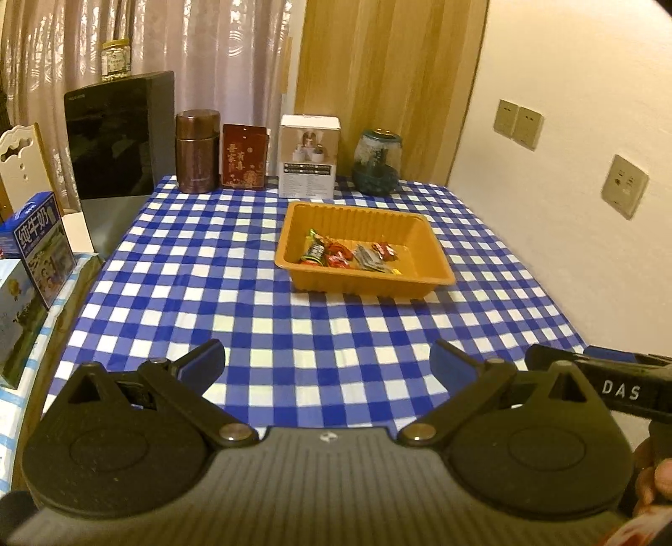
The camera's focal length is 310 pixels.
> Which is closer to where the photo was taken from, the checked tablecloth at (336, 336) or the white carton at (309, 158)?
Looks like the checked tablecloth.
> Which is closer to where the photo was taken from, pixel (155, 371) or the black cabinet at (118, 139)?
Looks like pixel (155, 371).
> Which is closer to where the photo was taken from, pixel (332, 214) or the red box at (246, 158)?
Looks like pixel (332, 214).
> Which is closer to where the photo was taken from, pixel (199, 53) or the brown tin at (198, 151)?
Looks like the brown tin at (198, 151).
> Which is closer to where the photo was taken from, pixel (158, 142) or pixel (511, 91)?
Looks like pixel (511, 91).
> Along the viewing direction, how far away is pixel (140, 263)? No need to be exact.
Estimated at 480mm.
